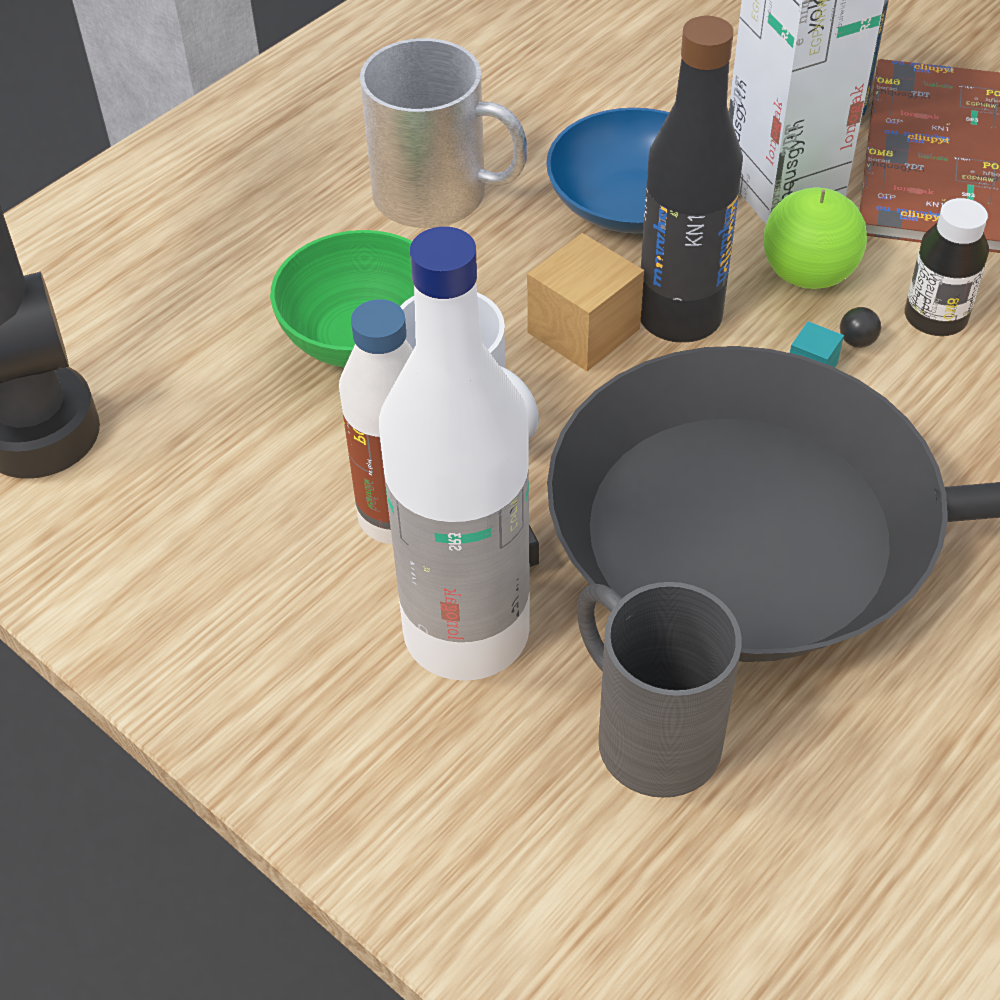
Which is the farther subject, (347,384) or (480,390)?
(347,384)

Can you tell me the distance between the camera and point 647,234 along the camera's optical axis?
1.034 m

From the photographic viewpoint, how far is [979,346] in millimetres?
1077

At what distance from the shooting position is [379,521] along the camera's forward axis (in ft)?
3.158

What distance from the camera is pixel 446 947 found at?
0.811m

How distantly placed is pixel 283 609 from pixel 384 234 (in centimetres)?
29.6

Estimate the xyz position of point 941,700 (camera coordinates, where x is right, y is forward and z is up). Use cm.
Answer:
(25.4, 89.9, -11.6)

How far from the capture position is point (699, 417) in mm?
1032

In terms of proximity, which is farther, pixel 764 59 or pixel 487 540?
pixel 764 59

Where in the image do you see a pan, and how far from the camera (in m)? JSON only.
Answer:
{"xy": [756, 493], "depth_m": 0.993}

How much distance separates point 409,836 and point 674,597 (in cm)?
19.5

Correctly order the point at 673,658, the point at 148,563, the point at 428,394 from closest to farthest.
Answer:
the point at 428,394 < the point at 673,658 < the point at 148,563

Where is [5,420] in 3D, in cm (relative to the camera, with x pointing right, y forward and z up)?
(-31.6, 99.6, 5.1)

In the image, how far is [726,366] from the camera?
102.1cm

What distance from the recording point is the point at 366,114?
1116 mm

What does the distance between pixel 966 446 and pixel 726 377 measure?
0.534ft

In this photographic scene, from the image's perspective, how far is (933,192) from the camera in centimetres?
116.2

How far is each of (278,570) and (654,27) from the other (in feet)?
2.057
